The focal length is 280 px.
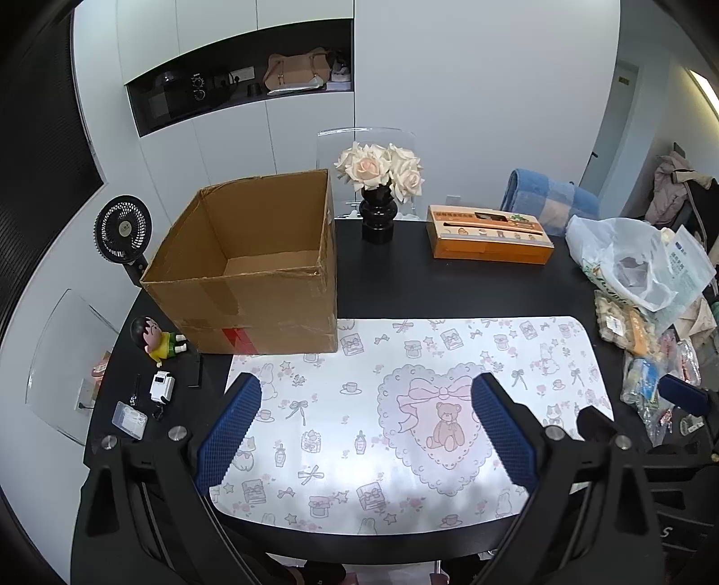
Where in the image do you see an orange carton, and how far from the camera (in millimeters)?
(488, 236), 612 millimeters

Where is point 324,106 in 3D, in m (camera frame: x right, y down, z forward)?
(-0.194, -0.887, 1.056)

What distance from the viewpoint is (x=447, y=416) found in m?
0.42

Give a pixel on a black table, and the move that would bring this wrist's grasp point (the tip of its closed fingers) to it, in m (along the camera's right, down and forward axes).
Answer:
(405,278), offset (0.087, -0.077, 0.483)

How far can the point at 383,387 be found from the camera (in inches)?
18.00

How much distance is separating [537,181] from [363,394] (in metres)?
0.90

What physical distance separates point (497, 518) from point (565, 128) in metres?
1.75

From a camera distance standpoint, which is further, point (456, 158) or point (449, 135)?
point (456, 158)

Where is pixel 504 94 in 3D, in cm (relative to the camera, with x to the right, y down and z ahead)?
(68.0, -99.5, 96.0)

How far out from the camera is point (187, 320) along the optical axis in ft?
1.28

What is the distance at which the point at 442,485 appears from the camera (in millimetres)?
347

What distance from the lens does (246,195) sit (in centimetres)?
51.1

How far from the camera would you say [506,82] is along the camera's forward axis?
90.4cm

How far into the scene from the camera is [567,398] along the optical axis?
1.379ft

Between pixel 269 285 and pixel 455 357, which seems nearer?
pixel 269 285

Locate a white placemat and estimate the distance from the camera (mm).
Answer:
(341, 404), 437 mm

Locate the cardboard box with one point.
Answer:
[251,265]

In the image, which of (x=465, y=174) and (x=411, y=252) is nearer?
(x=411, y=252)

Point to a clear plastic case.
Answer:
(129, 419)

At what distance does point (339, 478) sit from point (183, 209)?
1.75 metres

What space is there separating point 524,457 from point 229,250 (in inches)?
27.35

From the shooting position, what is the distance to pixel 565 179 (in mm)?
1285
